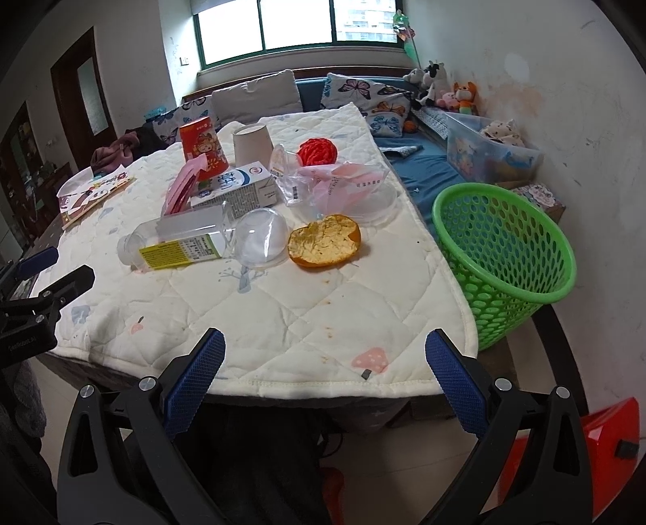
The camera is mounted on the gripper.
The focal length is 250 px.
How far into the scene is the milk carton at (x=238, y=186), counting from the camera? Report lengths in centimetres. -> About 27.6 centimetres.
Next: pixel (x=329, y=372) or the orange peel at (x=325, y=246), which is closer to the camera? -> Pixel (x=329, y=372).
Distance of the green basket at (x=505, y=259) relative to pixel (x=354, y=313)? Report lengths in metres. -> About 0.432 metres.
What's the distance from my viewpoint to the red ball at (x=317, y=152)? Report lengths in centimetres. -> About 32.6 centimetres.
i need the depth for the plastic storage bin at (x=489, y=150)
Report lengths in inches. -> About 27.8 inches.
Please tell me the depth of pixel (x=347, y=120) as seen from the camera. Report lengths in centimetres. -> About 54.7 centimetres.
